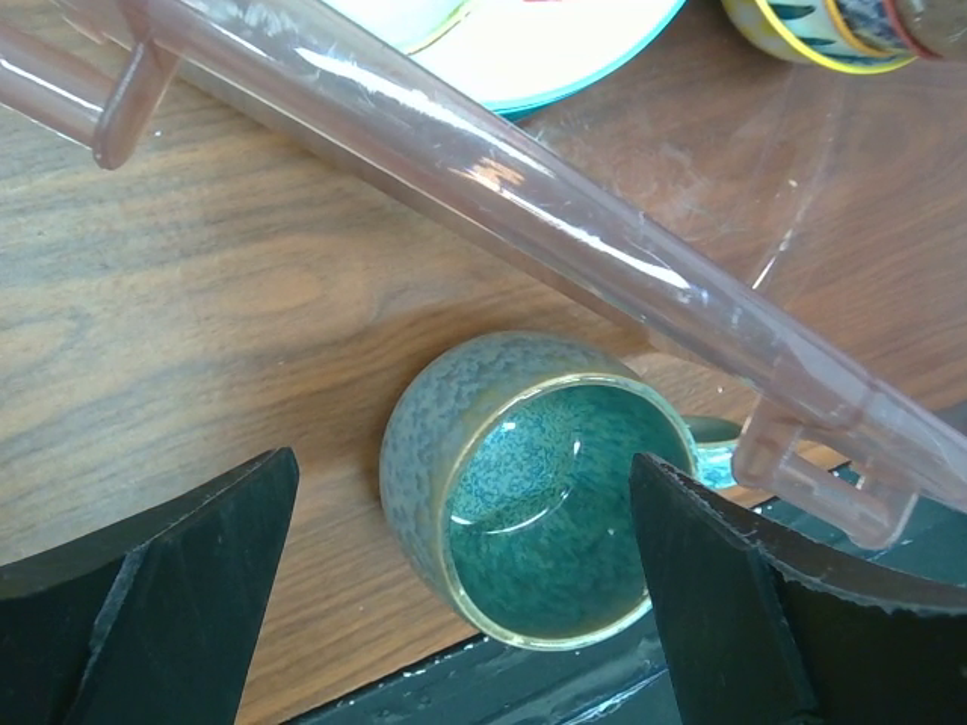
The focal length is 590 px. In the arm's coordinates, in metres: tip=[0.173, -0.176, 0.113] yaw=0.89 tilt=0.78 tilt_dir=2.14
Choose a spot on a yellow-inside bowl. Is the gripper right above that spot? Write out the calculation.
Yellow-inside bowl: pixel (757, 33)
Going straight down, the gripper lands at: (432, 436)
Gap right in the picture ≈ 0.137 m
Gap up in the picture ≈ 0.148 m
Picture right, in the arm's axes = (cos(yaw), sin(yaw)) = (cos(0.89), sin(0.89)) = (0.629, 0.777)
Picture up, in the arm's axes = (-sin(yaw), cos(yaw)) = (-0.777, 0.629)
Move = gap right · picture right + gap up · picture up = 0.137 · (0.629, 0.777) + 0.148 · (-0.777, 0.629) = (-0.029, 0.200) m
New position = tip + move = (0.173, -0.176) + (-0.029, 0.200) = (0.144, 0.024) m
Distance to move = √((-0.029)² + 0.200²) = 0.202 m
Lined up (within 0.02 m)? 0.202 ≥ 0.02, so no
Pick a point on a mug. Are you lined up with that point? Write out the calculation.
Mug: pixel (511, 441)
Going straight down, the gripper lands at: (432, 436)
Gap right in the picture ≈ 0.049 m
Gap up in the picture ≈ -0.019 m
Picture right, in the arm's axes = (cos(yaw), sin(yaw)) = (cos(0.89), sin(0.89)) = (0.629, 0.777)
Picture up, in the arm's axes = (-sin(yaw), cos(yaw)) = (-0.777, 0.629)
Move = gap right · picture right + gap up · picture up = 0.049 · (0.629, 0.777) + (-0.019) · (-0.777, 0.629) = (0.046, 0.026) m
New position = tip + move = (0.173, -0.176) + (0.046, 0.026) = (0.219, -0.150) m
Distance to move = √(0.046² + 0.026²) = 0.053 m
Lined up (within 0.02 m)? 0.053 ≥ 0.02, so no
